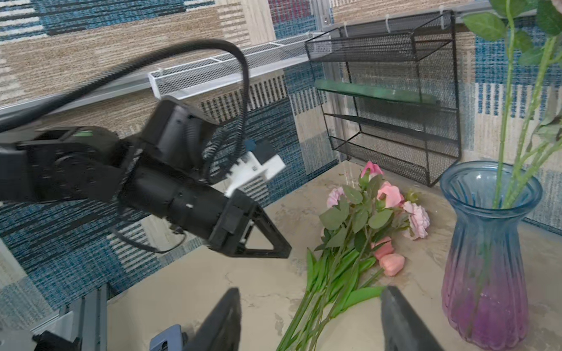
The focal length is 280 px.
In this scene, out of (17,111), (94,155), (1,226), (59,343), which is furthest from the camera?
(1,226)

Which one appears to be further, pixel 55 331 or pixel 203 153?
pixel 55 331

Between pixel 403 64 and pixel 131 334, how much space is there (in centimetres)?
76.5

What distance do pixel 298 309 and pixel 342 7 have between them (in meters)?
0.691

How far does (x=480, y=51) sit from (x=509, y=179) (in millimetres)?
302

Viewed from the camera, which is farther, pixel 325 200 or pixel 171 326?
pixel 325 200

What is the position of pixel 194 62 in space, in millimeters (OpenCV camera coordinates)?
(-194, -245, 656)

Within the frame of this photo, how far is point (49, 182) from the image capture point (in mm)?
312

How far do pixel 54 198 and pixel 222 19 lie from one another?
1.737ft

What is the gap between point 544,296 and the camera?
1.327ft

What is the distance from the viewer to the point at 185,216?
353mm

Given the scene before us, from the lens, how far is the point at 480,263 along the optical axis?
13.17 inches

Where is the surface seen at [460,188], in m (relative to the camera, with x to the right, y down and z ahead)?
(0.236, 0.015, 0.347)

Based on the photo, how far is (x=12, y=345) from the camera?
38.7 centimetres

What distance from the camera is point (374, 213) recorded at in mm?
569

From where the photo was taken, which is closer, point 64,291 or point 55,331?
point 55,331

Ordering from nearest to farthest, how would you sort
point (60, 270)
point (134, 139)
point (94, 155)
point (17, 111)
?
point (94, 155)
point (134, 139)
point (17, 111)
point (60, 270)

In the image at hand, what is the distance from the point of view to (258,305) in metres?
0.558

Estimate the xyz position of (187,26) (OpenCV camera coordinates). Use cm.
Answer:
(-21.1, -32.5, 65.5)

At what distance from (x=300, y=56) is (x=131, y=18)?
390 mm

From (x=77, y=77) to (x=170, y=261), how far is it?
1.506 ft

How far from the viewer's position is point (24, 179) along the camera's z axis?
302 millimetres

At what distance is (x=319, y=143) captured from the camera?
928mm
